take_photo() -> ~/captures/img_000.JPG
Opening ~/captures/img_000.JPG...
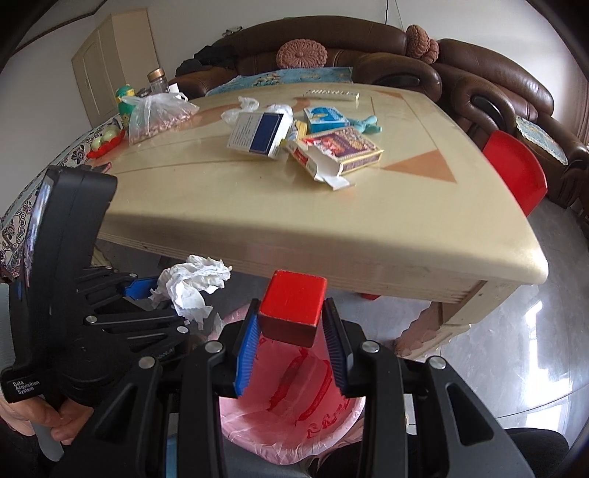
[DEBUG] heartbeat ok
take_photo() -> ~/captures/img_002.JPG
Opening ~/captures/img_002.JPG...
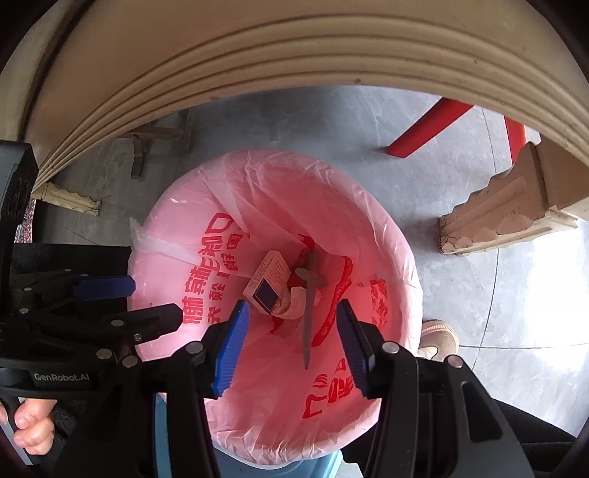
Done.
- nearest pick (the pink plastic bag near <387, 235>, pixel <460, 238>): pink plastic bag near <387, 235>
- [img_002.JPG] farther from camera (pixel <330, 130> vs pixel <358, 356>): pixel <330, 130>
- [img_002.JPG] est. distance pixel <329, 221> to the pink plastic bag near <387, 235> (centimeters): 8
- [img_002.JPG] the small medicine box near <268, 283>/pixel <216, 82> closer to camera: pixel <216, 82>
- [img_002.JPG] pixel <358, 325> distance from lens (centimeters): 9
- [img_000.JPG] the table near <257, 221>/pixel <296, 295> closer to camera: pixel <296, 295>
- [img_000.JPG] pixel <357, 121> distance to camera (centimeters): 31
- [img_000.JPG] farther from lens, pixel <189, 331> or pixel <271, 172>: pixel <271, 172>
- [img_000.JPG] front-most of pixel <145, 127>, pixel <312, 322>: pixel <312, 322>
